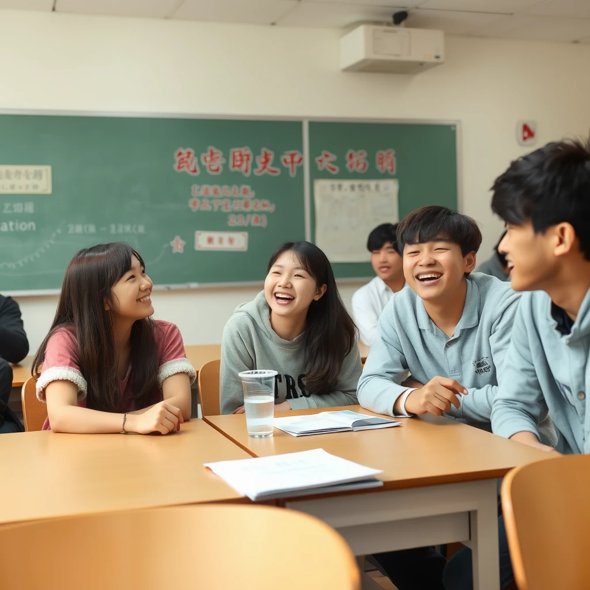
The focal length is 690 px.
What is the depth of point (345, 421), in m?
1.65
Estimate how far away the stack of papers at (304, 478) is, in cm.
118.8
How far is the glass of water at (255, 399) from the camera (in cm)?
155.6
